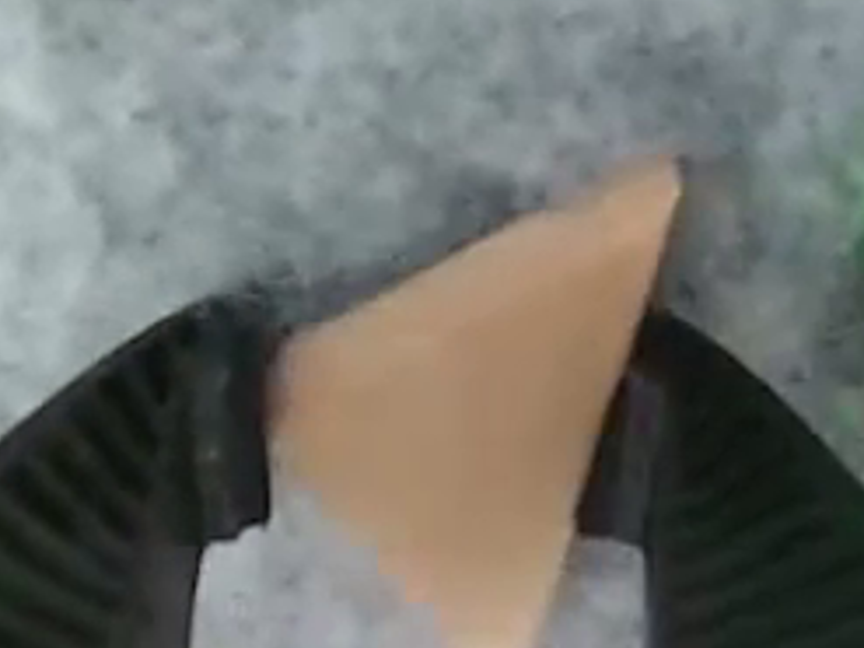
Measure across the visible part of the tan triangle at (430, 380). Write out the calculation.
Physical size ≈ 2.2 cm
Opposite edges: (296, 338), (596, 433)
Size in pixels = sqrt((596 - 296)^2 + (433 - 338)^2) = 315 px
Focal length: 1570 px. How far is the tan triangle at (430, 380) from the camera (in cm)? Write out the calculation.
Depth = focal length * physical size / size in pixels = 1570 * 2.2 / 315 = 11.0 cm
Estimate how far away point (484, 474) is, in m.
0.11
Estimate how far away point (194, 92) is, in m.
0.11
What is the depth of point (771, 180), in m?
0.11
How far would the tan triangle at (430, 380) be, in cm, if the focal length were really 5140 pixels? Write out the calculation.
Depth = focal length * physical size / size in pixels = 5140 * 2.2 / 315 = 35.9 cm
